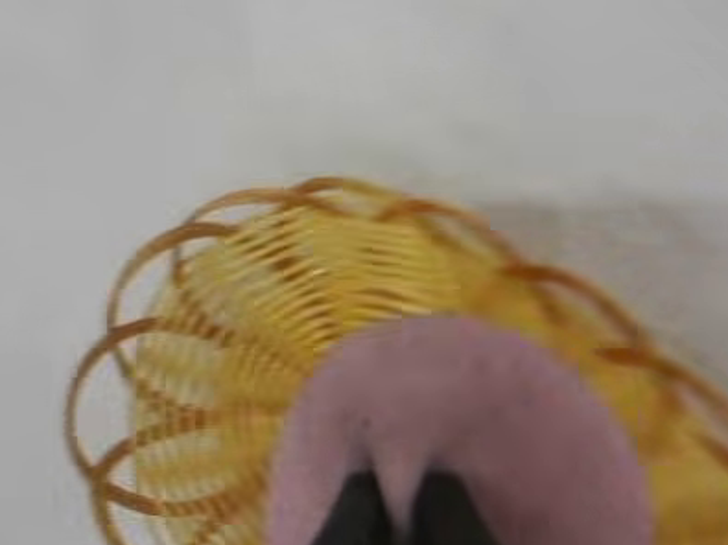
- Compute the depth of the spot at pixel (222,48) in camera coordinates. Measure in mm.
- 286 mm.
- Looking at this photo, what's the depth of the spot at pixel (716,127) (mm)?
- 246 mm from the camera.
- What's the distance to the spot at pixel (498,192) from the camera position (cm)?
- Maybe 25.9 cm.
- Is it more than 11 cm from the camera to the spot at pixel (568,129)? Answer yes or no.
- yes
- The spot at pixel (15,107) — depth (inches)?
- Roughly 11.9 in.
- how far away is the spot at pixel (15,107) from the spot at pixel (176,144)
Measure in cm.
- It comes to 5.6 cm.
